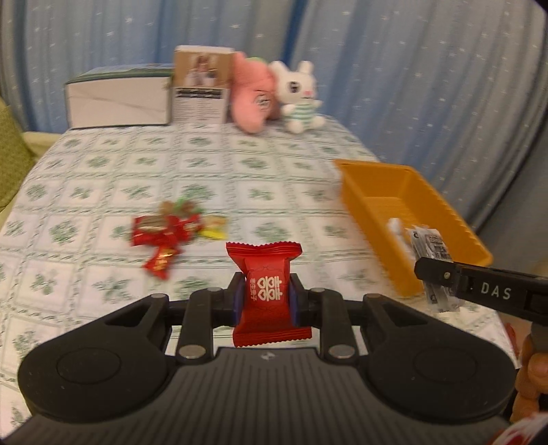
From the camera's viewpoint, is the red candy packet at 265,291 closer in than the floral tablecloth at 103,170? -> Yes.
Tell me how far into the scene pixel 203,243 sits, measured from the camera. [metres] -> It's about 0.322 m away.
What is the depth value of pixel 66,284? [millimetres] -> I'd say 227 mm.
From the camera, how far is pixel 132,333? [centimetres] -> Around 6.3 cm.
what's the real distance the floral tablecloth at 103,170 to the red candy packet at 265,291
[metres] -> I'd say 0.403 m.
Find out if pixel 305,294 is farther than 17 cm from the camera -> No.
